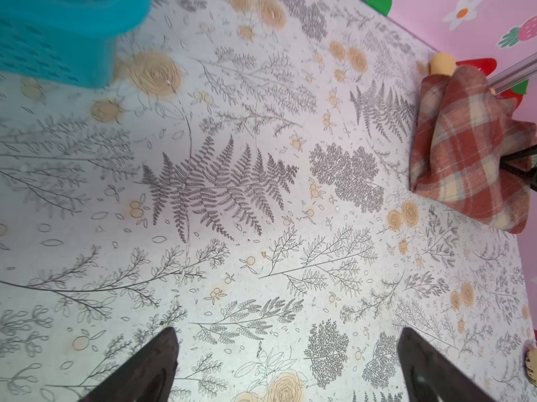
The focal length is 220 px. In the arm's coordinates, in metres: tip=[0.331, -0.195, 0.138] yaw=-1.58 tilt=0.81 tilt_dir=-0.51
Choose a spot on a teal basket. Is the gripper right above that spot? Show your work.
Teal basket: pixel (51, 39)
Where the gripper would land: (222, 300)
Gap right in the picture ≈ -0.115 m
Gap up in the picture ≈ 0.144 m
Picture right, in the arm's axes = (cos(yaw), sin(yaw)) = (cos(-1.58), sin(-1.58)) = (-0.009, -1.000)
Picture up, in the arm's axes = (-sin(yaw), cos(yaw)) = (1.000, -0.009)
Move = gap right · picture right + gap up · picture up = -0.115 · (-0.009, -1.000) + 0.144 · (1.000, -0.009) = (0.145, 0.114) m
New position = tip + move = (0.331, -0.195) + (0.145, 0.114) = (0.476, -0.081) m
Distance to move = √(0.145² + 0.114²) = 0.184 m
Lined up (within 0.02 m)? 0.184 ≥ 0.02, so no
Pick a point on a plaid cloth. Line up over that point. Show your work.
Plaid cloth: pixel (470, 131)
Where the gripper would land: (222, 300)
Gap right in the picture ≈ 0.350 m
Gap up in the picture ≈ 0.218 m
Picture right, in the arm's axes = (cos(yaw), sin(yaw)) = (cos(-1.58), sin(-1.58)) = (-0.009, -1.000)
Picture up, in the arm's axes = (-sin(yaw), cos(yaw)) = (1.000, -0.009)
Move = gap right · picture right + gap up · picture up = 0.350 · (-0.009, -1.000) + 0.218 · (1.000, -0.009) = (0.215, -0.352) m
New position = tip + move = (0.331, -0.195) + (0.215, -0.352) = (0.546, -0.547) m
Distance to move = √(0.215² + (-0.352)²) = 0.412 m
Lined up to begin with (within 0.02 m)? 0.412 ≥ 0.02, so no
